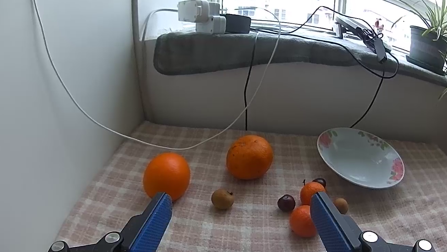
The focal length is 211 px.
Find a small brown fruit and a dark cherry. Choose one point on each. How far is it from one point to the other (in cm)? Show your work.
Small brown fruit: at (223, 198), depth ≈ 27.4 cm
Dark cherry: at (286, 203), depth ≈ 27.4 cm
Offset across the image ≈ 8.7 cm
Depth offset = 27.4 - 27.4 = 0.0 cm
Total distance = √(offset across the image² + depth offset²) = √(8.7² + 0.0²) = 8.7 cm
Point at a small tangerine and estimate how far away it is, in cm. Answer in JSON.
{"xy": [300, 219], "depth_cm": 23.2}
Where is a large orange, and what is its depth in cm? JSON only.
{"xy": [166, 175], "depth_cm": 26.0}
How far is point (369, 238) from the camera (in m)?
0.068
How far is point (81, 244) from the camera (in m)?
0.192
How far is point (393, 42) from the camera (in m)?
1.006
